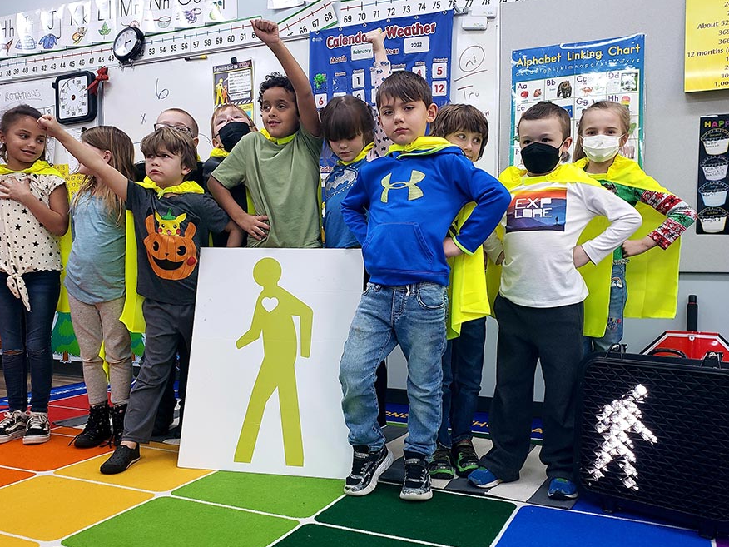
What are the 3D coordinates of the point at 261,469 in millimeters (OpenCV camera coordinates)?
(-306, 583, 1864)

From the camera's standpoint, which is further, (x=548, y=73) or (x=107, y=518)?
(x=548, y=73)

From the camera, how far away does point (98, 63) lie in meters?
3.75

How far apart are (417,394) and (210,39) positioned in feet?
8.36

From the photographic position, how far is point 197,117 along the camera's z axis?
3.45 metres

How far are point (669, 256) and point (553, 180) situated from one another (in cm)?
58

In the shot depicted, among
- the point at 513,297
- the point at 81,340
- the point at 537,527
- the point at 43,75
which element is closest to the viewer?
the point at 537,527

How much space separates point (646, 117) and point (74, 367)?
3.42 m

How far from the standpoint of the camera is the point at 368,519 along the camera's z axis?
60.1 inches

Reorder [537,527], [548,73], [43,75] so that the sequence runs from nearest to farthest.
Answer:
[537,527] < [548,73] < [43,75]

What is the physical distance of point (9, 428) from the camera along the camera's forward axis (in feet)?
7.64

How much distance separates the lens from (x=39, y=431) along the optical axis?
2283 mm

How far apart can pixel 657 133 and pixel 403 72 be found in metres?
1.30

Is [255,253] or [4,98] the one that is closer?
[255,253]

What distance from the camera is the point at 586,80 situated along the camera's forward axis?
2580 millimetres

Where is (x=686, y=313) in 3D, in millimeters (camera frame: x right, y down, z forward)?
(1287, 160, 2465)

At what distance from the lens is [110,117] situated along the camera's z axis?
12.2 ft

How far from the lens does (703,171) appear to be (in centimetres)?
244

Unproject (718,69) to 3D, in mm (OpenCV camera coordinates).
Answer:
(1364, -785, 2374)

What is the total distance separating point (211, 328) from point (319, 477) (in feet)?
1.87

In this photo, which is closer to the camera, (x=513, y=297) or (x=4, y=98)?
(x=513, y=297)

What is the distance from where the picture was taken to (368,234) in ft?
5.70

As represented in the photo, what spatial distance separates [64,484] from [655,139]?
2444 millimetres
